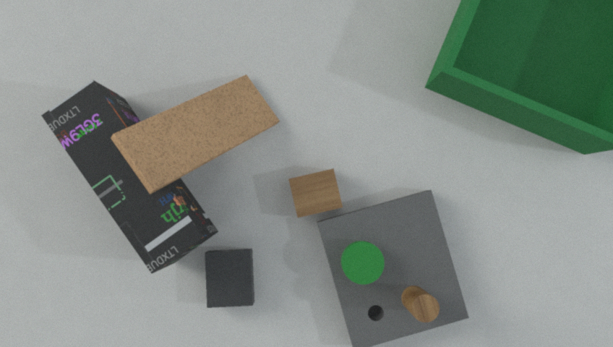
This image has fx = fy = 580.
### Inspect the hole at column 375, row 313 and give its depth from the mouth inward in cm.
1.5 cm

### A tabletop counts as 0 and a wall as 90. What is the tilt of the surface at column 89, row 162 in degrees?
0 degrees

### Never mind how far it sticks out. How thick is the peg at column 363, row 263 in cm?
2.9 cm

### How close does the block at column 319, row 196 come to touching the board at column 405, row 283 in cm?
0.5 cm

